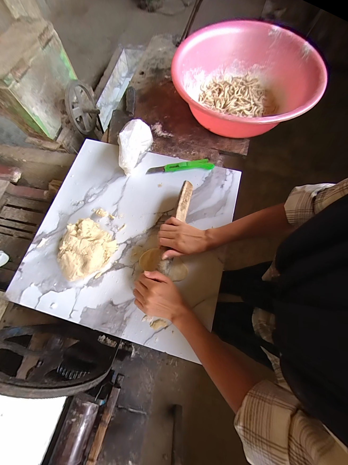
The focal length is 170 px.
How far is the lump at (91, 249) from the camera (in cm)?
39.9
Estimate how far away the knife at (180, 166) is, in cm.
49.8
